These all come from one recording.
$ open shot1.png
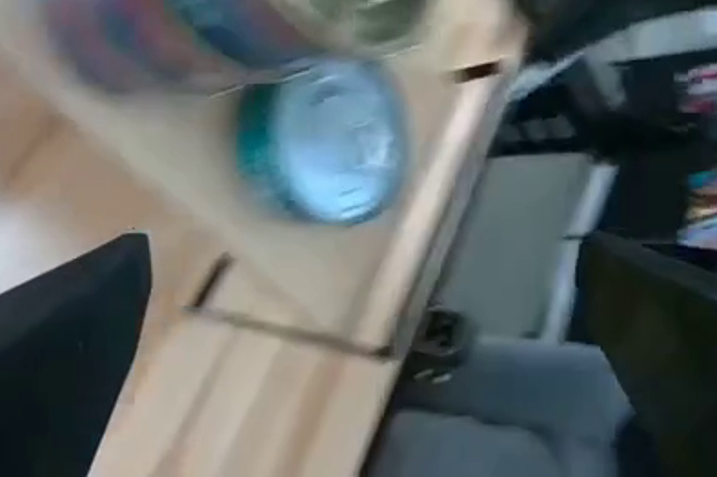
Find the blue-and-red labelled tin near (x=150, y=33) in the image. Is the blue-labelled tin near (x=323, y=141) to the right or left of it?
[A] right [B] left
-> A
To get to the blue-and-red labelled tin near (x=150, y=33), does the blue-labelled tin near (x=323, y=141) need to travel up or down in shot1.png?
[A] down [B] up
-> B
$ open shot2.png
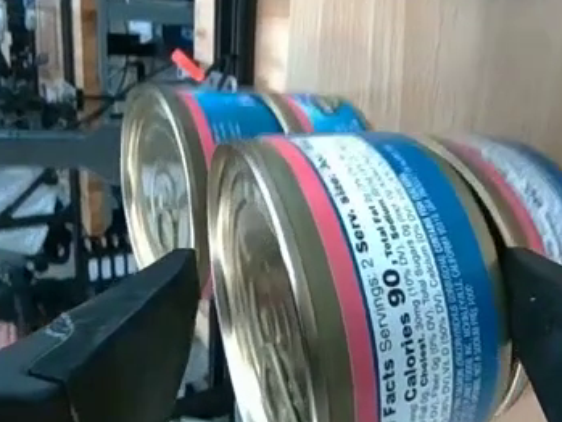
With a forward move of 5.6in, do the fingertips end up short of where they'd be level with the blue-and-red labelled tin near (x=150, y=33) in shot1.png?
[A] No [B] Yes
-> A
